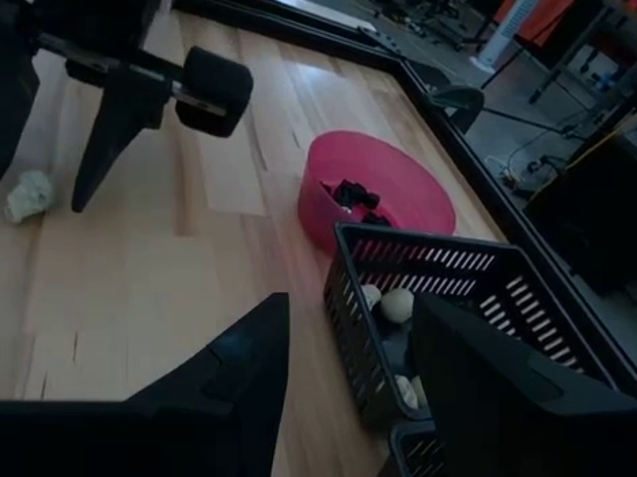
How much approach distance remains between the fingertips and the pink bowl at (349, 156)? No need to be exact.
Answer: Approximately 27cm.
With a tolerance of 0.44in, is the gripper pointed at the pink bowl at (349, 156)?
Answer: No.
